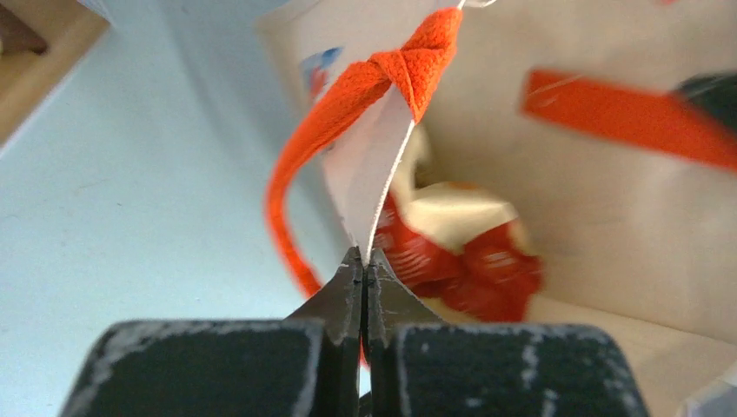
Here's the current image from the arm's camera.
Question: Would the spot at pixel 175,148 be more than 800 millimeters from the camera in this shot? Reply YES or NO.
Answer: NO.

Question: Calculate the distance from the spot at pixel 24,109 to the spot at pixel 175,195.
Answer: Roughly 140 millimeters.

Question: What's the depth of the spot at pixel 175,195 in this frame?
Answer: Roughly 365 millimeters.

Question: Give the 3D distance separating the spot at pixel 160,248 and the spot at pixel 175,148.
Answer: Roughly 99 millimeters.

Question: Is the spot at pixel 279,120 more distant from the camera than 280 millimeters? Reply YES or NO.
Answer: YES.

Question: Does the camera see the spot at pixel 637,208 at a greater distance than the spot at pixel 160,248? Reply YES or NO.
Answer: NO.

